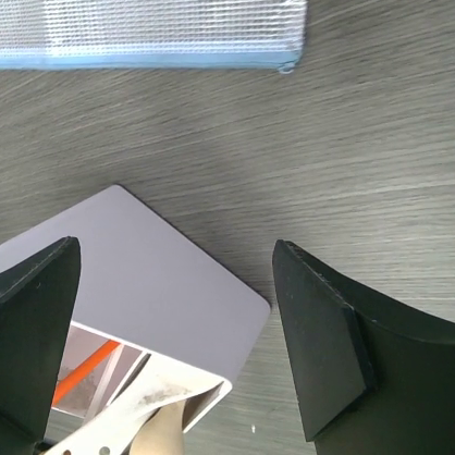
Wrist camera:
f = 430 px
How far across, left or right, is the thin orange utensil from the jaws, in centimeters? 5.4 cm left
